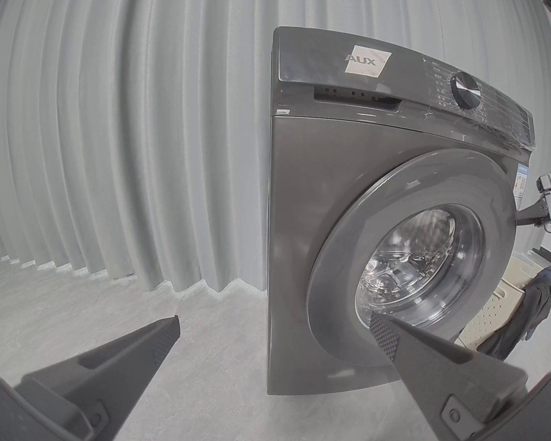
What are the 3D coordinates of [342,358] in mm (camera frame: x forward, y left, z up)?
(378, -145, -298)

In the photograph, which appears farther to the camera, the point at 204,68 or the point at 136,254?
the point at 136,254

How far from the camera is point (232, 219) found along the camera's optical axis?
86.5 centimetres

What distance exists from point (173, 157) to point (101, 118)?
1.272 ft

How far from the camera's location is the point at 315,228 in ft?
0.97

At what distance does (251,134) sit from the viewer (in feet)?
2.34

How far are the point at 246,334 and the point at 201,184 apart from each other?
24.07 inches

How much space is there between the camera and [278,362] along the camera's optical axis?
1.367ft

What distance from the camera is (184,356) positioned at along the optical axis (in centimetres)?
60.3

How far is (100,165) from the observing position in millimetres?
708

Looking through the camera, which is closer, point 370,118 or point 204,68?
point 370,118

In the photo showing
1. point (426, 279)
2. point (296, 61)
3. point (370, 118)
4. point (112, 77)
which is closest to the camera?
point (296, 61)

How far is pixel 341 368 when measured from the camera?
437 mm

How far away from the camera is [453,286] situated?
0.37 metres

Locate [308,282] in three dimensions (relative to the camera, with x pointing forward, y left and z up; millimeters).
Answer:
(327, -54, -102)

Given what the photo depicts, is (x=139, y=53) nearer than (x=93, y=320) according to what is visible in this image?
Yes

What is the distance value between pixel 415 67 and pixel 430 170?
0.483 ft

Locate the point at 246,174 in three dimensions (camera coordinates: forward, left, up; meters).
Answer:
(0.768, 0.110, 0.178)

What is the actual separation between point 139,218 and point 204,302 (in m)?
0.48

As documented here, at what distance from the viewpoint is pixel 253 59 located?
60.4cm

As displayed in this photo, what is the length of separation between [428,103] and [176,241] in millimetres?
947

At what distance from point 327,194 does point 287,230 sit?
77 millimetres

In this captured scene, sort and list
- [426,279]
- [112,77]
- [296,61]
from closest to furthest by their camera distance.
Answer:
[296,61] < [426,279] < [112,77]
